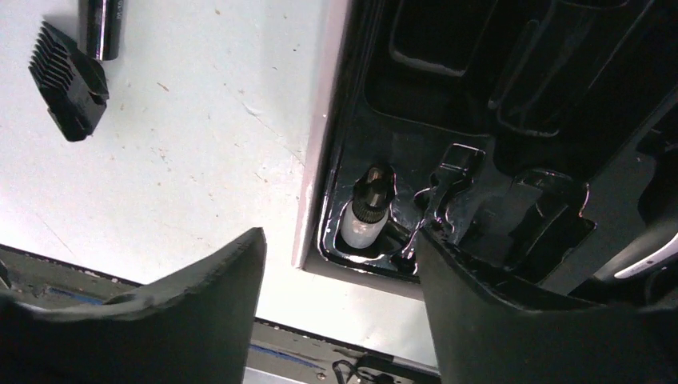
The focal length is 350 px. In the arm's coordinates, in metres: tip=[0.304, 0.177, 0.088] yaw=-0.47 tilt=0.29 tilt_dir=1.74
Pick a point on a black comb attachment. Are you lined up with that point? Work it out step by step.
Black comb attachment: pixel (69, 76)
Spot straight below the gripper: (347, 205)
Error right in the image ≈ -0.174 m
Error up in the image ≈ 0.037 m
Image right, in the arm's axes = (cos(yaw), sin(yaw)) = (cos(-0.47), sin(-0.47)) = (0.892, -0.453)
Image up, in the arm's axes = (-sin(yaw), cos(yaw)) = (0.453, 0.892)
Move = error right × image right + error up × image up = -0.174 × (0.892, -0.453) + 0.037 × (0.453, 0.892) = (-0.138, 0.112) m
Goal = tip + move = (0.304, 0.177) + (-0.138, 0.112) = (0.166, 0.289) m
Length of the move = √((-0.138)² + 0.112²) = 0.178 m
Lined up (within 0.02 m)? 0.178 ≥ 0.02, so no
